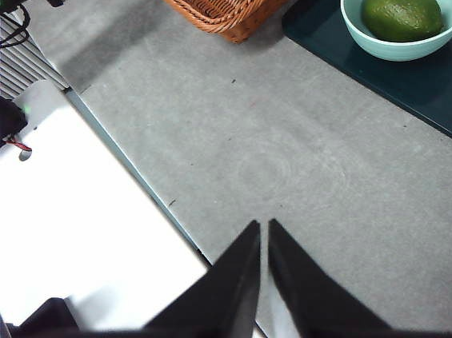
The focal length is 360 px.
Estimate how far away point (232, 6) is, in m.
0.477
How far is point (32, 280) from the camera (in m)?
0.383
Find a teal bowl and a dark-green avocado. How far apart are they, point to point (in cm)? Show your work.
Teal bowl: pixel (406, 44), depth ≈ 32.4 cm
Dark-green avocado: pixel (402, 13), depth ≈ 34.5 cm
Offset across the image ≈ 3.6 cm
Depth offset = 34.5 - 32.4 = 2.1 cm
Straight-line distance = √(offset across the image² + depth offset²) = √(3.6² + 2.1²) = 4.2 cm
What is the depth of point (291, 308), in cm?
7.7
